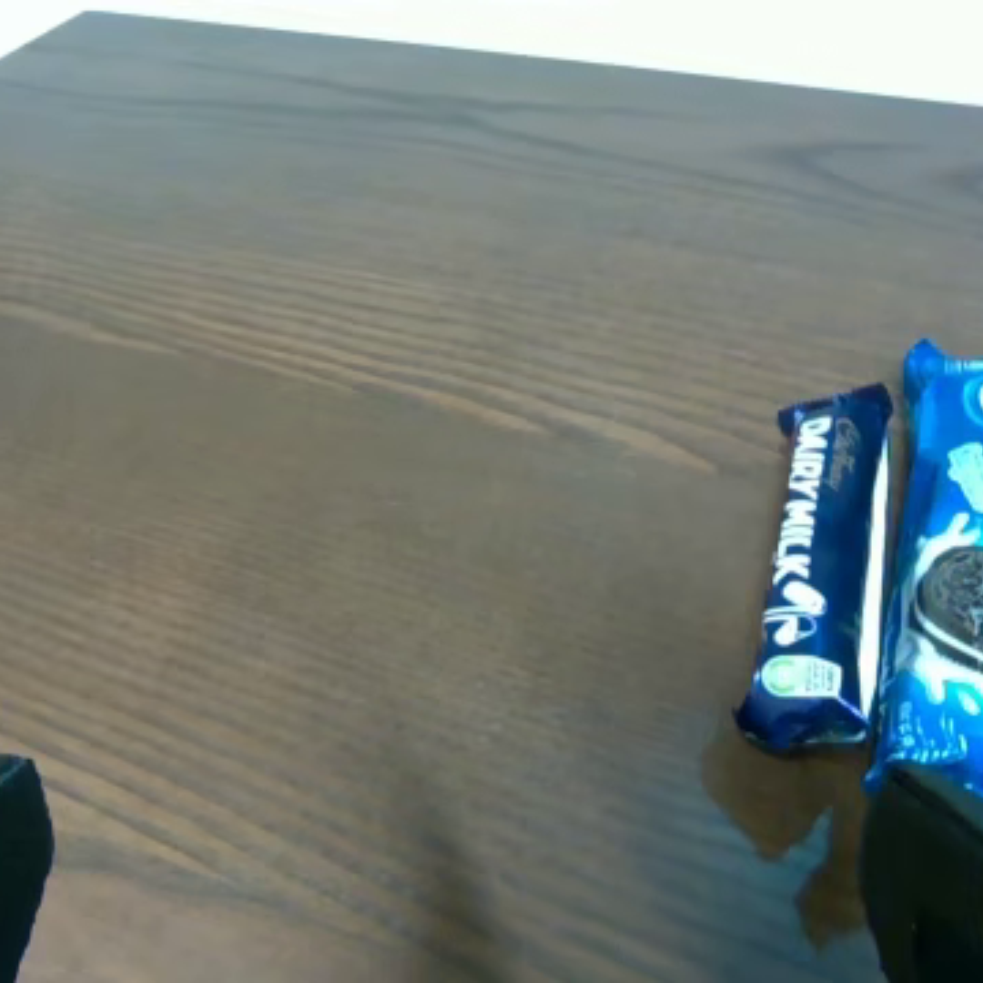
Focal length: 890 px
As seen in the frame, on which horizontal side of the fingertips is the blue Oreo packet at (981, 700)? right
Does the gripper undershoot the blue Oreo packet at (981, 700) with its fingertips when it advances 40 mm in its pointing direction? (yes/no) yes
